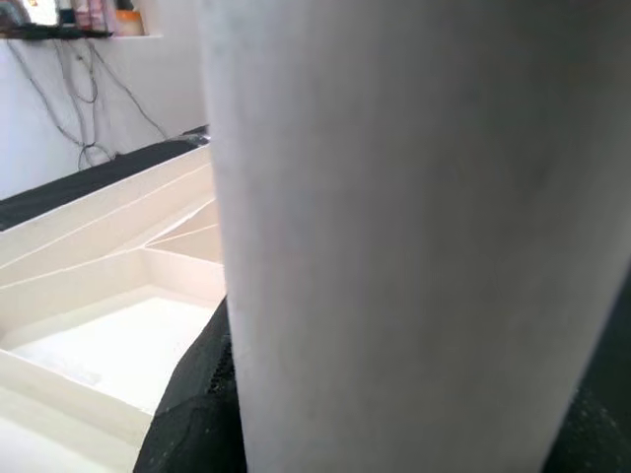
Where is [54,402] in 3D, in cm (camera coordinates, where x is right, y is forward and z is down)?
(-11.8, 17.9, 7.5)

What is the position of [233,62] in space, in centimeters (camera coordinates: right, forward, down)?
(-0.9, 4.5, -2.0)

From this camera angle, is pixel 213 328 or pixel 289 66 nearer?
pixel 289 66

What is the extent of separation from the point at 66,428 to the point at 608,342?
0.198 metres

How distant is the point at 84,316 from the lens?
254 millimetres

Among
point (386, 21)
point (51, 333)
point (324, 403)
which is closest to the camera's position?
point (386, 21)

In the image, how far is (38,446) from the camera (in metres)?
0.163

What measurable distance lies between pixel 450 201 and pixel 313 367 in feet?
0.099

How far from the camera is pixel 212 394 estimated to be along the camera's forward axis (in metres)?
0.065

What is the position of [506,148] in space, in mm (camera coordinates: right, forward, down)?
(20, 42, -9)

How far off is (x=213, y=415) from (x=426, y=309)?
38mm

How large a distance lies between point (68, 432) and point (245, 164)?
179 millimetres

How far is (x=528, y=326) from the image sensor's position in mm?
53

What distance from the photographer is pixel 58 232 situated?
0.990 feet

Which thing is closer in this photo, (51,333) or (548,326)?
(548,326)

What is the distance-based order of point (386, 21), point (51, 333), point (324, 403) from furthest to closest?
point (51, 333) > point (324, 403) > point (386, 21)

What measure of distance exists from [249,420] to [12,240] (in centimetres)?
29.7

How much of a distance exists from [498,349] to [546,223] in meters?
0.018

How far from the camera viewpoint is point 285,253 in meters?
0.052

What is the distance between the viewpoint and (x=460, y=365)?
0.178 feet

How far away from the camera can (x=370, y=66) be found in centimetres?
4.0

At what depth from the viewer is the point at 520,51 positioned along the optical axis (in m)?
0.038
